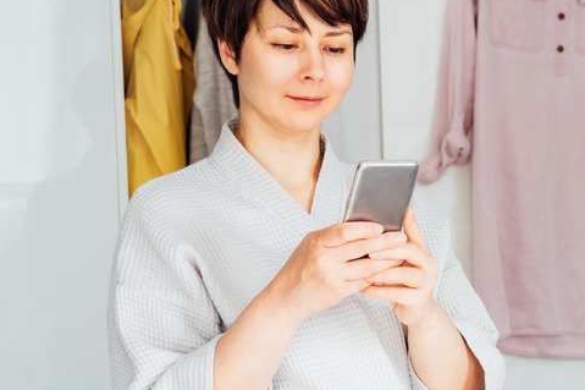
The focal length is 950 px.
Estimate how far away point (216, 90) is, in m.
2.479
